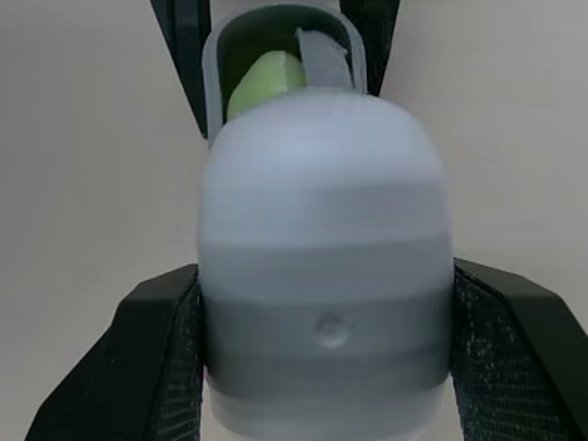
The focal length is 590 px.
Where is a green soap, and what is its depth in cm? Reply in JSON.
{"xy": [276, 72], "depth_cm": 13.6}
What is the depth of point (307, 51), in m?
0.137
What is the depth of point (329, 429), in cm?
8.7
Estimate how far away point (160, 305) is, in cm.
7.5
